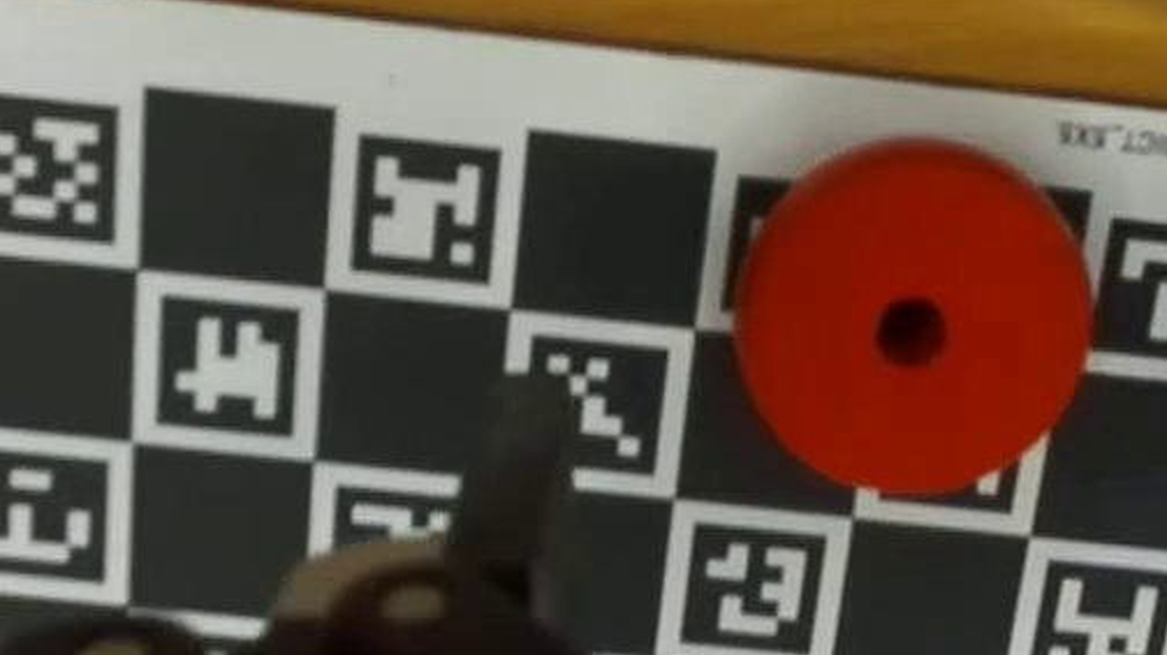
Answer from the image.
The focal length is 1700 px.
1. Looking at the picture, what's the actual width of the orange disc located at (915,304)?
3.6 centimeters.
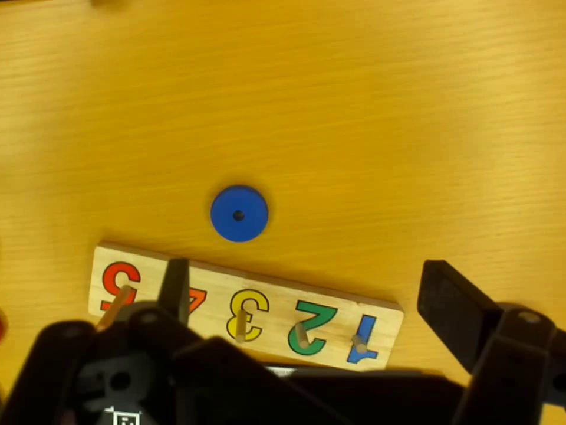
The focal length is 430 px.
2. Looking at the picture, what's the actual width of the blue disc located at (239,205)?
3.8 centimeters.
